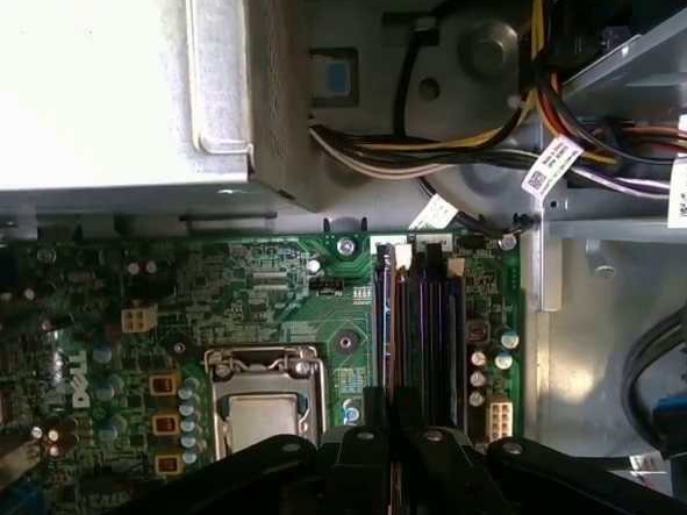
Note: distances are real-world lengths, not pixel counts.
Q: Distance between the spot at pixel (233,357) and the spot at pixel (73,458) please
Tell me briefly.
A: It's about 9.0 cm.
Q: Which has more distance from the camera: the spot at pixel (140,241) or the spot at pixel (569,143)? Tell me briefly.
A: The spot at pixel (140,241) is the more distant one.
Q: what is distance of the spot at pixel (233,357) to the camera
Tell me briefly.
A: About 20.5 cm.
Q: What's the distance to the spot at pixel (663,298) from the camera position? Tell me briefly.
A: 22.5 cm, roughly.
Q: Depth of the spot at pixel (73,458) minus depth of the spot at pixel (348,455)? Tell me briefly.
A: 10.7 cm.
Q: Depth estimate for the spot at pixel (330,22), please. Tell me briefly.
A: 20.8 cm, roughly.
